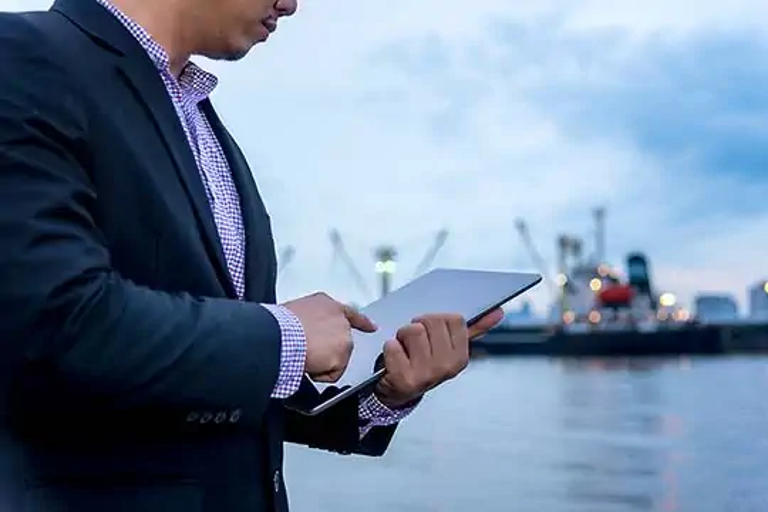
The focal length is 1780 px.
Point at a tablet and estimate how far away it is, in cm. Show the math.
Location: (420, 303)
Edge pixels: (297, 408), (536, 275)
Span in pixels = sqrt((536 - 297)^2 + (408 - 275)^2) = 274 px
Physical span ≈ 23.0 cm
Distance from the camera = focal length * physical span / span in pixels = 1780 * 23.0 / 274 = 149.4 cm
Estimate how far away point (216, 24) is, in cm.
140.9
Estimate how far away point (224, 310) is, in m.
1.264
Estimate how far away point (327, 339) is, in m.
1.324
